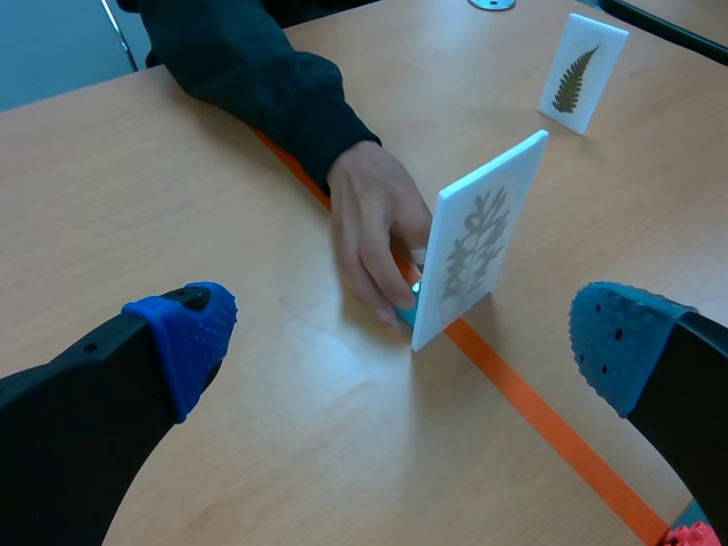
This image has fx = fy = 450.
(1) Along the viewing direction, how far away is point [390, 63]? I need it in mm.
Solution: roughly 555 millimeters
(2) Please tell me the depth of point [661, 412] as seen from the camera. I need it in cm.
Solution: roughly 8.7 centimeters
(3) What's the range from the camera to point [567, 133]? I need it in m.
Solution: roughly 0.485 meters
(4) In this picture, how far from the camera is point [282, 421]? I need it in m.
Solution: roughly 0.302 meters
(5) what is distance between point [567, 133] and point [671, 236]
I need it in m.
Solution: roughly 0.157 meters
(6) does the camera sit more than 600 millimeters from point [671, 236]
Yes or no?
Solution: no
